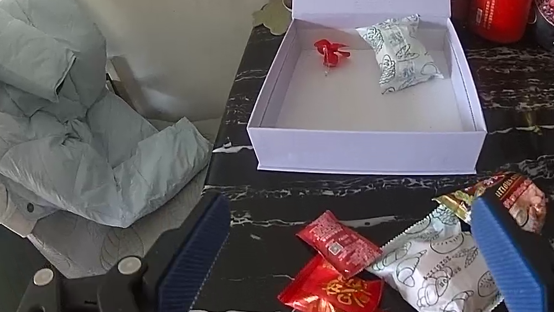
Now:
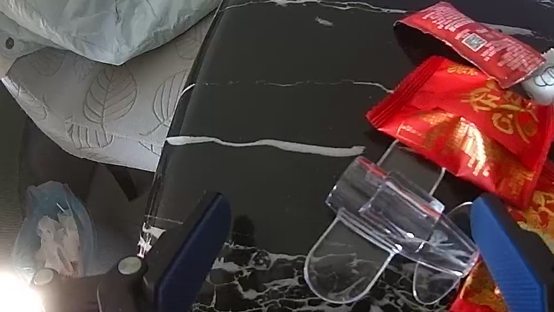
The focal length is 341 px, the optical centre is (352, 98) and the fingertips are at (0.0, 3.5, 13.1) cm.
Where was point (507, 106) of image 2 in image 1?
[347, 289]
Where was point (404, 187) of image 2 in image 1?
out of view
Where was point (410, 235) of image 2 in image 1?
out of view
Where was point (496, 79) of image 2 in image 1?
[343, 274]
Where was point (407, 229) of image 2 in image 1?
out of view
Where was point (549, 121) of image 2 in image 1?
[378, 292]
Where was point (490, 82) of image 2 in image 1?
[339, 276]
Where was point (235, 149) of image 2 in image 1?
out of view
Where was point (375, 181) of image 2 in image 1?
out of view
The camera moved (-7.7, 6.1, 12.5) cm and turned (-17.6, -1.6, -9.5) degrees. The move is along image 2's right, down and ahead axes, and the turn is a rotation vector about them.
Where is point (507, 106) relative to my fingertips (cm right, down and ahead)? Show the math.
Same point in image 1: (347, 289)
Lens distortion: too large to triangulate
Depth by eye ≈ 12.7 cm
Right of the camera ≈ 6.3 cm
Down from the camera ≈ 0.3 cm
From the fingertips = (right, down, depth) - fingertips = (6.3, 0.3, 12.7) - (0.0, 3.5, 13.1) = (6.3, -3.2, -0.4) cm
Between the fingers? no
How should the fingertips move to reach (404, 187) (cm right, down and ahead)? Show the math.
Same point in image 1: out of view, so can't triangulate
Depth by eye ≈ 12.5 cm
Right of the camera ≈ 2.0 cm
Down from the camera ≈ 3.4 cm
From the fingertips = (right, down, depth) - fingertips = (2.0, 3.4, 12.5) - (0.0, 3.5, 13.1) = (2.0, -0.1, -0.6) cm
Between the fingers? yes
